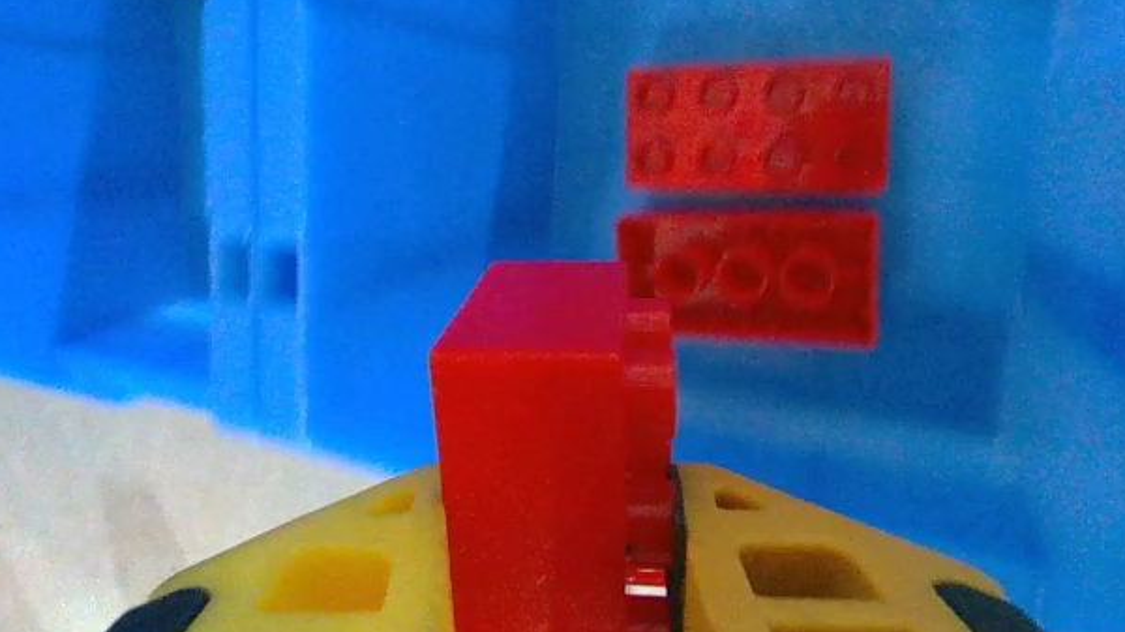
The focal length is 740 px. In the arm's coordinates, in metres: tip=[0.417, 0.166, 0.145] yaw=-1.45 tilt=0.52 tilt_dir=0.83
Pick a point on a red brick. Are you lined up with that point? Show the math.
Red brick: pixel (548, 419)
Spot straight below the gripper: (567, 509)
Error right in the image: about 0.005 m (measured parallel to the ground, though from here the point appears left of the landing spot)
Error up in the image: about 0.018 m
Image right, in the arm's axes = (cos(yaw), sin(yaw)) = (cos(-1.45), sin(-1.45)) = (0.121, -0.993)
Image up, in the arm's axes = (-sin(yaw), cos(yaw)) = (0.993, 0.121)
Move = error right * image right + error up * image up = 0.005 * (0.121, -0.993) + 0.018 * (0.993, 0.121) = (0.018, -0.003) m
Target = tip + move = (0.417, 0.166) + (0.018, -0.003) = (0.435, 0.163) m
Length of the move = sqrt(0.018^2 + (-0.003)^2) = 0.018 m
Lined up (within 0.02 m)? 0.018 < 0.02, so yes
